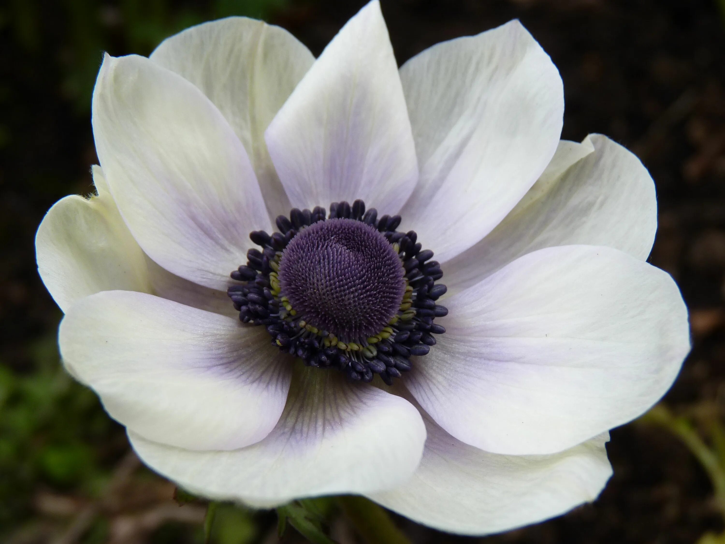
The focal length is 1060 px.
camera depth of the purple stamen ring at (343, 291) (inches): 4.9
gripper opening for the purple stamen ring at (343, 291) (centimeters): 2.5
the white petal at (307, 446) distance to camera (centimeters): 11.2
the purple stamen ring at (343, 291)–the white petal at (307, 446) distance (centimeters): 2.1
